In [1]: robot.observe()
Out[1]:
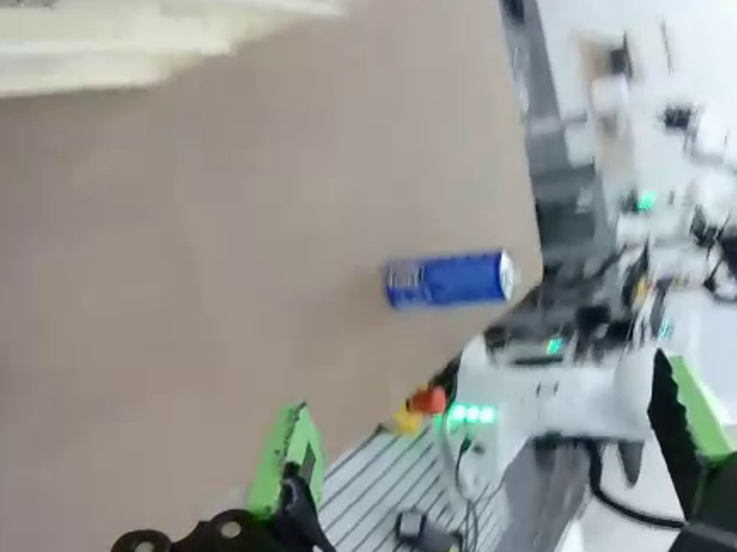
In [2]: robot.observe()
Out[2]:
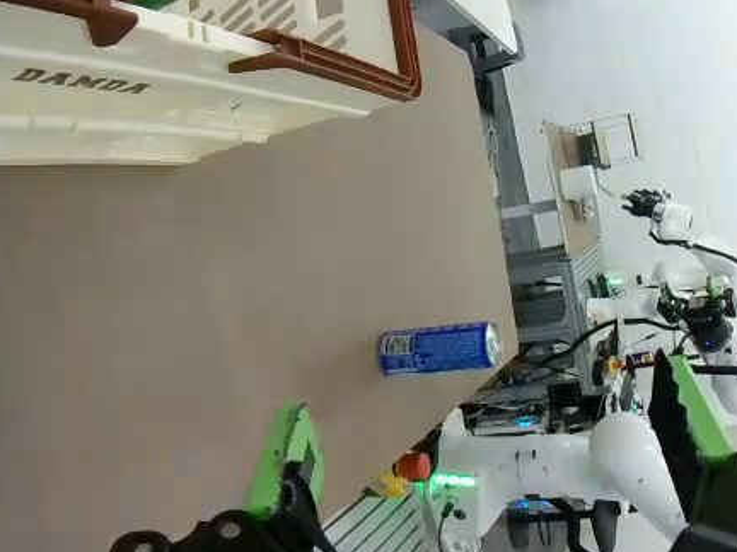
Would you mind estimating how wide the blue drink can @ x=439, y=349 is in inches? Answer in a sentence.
The physical width of the blue drink can @ x=439, y=349 comes out to 2.0 inches.

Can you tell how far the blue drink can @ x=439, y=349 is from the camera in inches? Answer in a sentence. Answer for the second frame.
In camera coordinates, the blue drink can @ x=439, y=349 has a depth of 25.9 inches.

